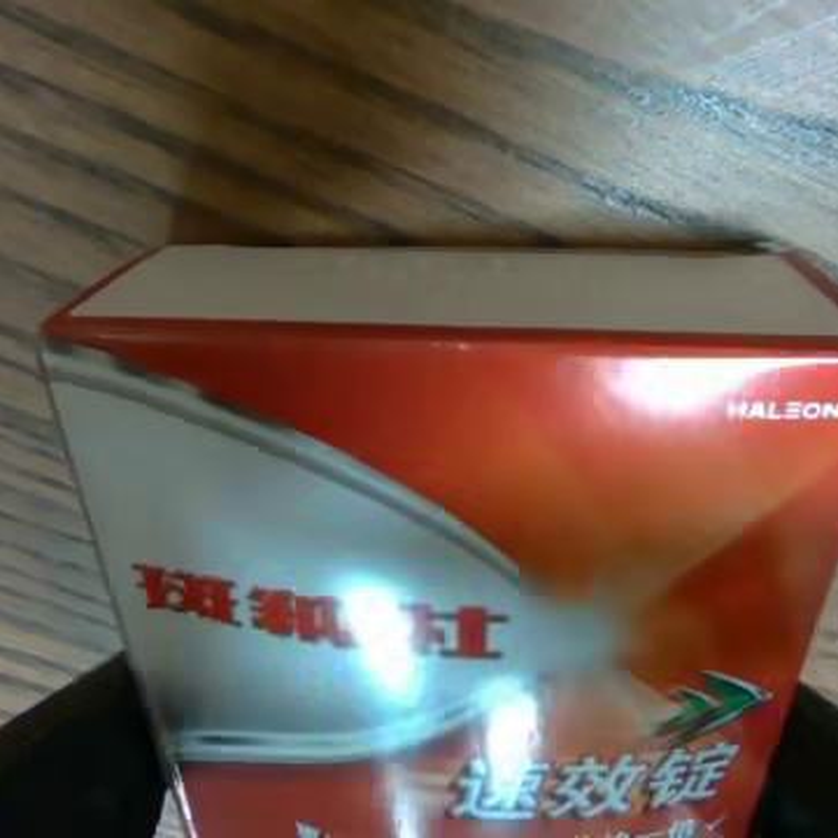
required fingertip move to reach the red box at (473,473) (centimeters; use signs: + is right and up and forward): (0, 4, -2)
